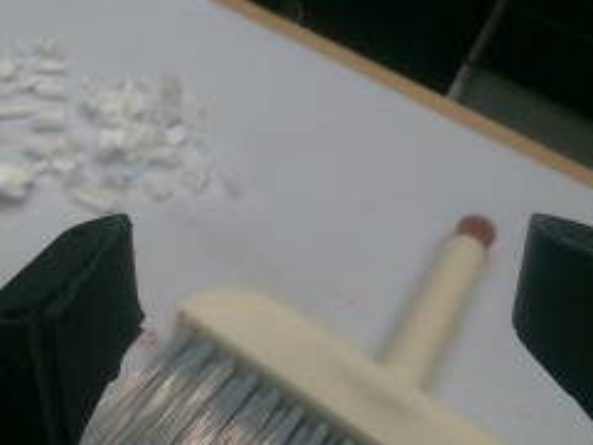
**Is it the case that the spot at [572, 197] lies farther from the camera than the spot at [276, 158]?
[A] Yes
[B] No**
[A] Yes

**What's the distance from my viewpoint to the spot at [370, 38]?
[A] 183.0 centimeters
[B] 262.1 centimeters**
[A] 183.0 centimeters

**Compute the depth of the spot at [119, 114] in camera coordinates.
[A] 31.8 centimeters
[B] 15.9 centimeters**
[A] 31.8 centimeters

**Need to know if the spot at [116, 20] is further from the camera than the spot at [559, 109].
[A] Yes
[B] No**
[B] No

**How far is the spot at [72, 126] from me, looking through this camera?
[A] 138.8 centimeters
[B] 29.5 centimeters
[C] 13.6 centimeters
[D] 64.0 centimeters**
[B] 29.5 centimeters

